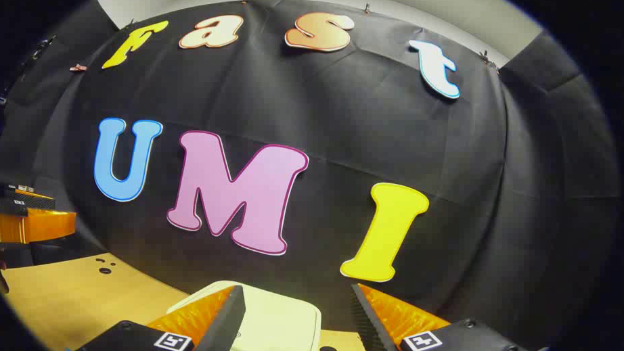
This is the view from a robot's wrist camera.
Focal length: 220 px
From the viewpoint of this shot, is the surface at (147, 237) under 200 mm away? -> No
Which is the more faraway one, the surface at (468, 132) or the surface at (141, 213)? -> The surface at (141, 213)
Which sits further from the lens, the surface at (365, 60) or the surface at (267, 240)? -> The surface at (267, 240)
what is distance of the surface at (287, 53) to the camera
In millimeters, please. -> 402 mm
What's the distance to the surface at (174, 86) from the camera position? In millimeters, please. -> 432 mm
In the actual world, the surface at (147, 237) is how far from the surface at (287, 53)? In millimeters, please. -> 641 mm
